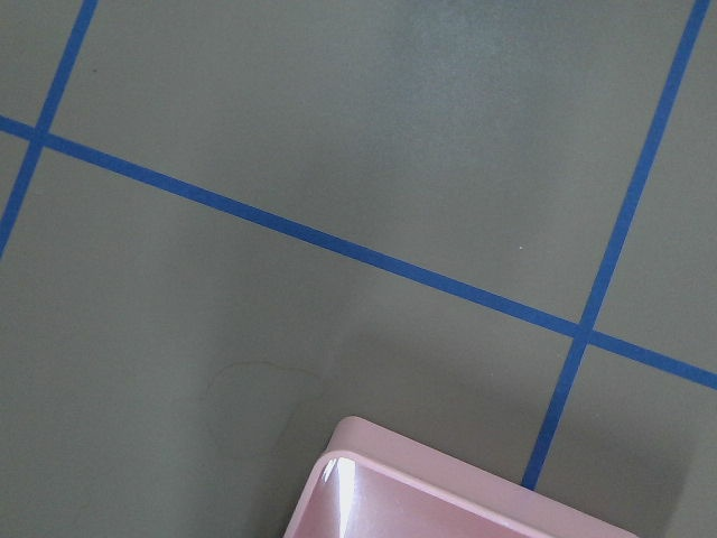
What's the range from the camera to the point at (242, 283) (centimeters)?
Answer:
Roughly 36.0cm.
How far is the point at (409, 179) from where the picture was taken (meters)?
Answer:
Around 0.358m.
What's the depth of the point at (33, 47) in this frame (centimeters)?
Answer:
36.3cm.
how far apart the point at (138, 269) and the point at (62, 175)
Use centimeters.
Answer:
Estimated: 8.5cm.
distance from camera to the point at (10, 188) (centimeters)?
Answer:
Somewhere near 36.2cm.
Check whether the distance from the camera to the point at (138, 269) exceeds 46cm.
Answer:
no
